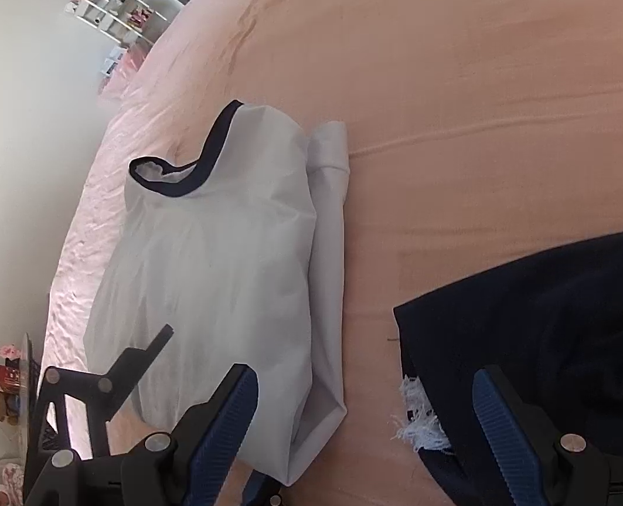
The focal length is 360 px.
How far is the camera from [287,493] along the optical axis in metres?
0.163

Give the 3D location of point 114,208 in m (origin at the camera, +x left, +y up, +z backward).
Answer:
(0.330, 0.075, -0.525)

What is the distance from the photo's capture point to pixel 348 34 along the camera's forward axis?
0.862 ft

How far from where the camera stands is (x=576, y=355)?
98mm

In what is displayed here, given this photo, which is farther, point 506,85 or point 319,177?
point 319,177

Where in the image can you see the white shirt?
(217, 276)

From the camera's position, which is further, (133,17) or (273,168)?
(133,17)

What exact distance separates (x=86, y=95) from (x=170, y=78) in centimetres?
182.2

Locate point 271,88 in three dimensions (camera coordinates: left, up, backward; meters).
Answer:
(0.042, 0.150, -0.304)

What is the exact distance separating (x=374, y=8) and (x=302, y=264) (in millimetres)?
238

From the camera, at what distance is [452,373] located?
12.7 centimetres

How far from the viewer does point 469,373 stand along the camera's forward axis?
12.2 centimetres

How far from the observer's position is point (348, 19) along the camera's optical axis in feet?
0.898

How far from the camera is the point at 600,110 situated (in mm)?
116

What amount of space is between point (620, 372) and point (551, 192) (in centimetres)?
8.0

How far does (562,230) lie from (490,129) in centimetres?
6.5

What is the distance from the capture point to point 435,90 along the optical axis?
0.602ft

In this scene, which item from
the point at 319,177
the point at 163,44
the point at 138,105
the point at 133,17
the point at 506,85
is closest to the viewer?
the point at 506,85
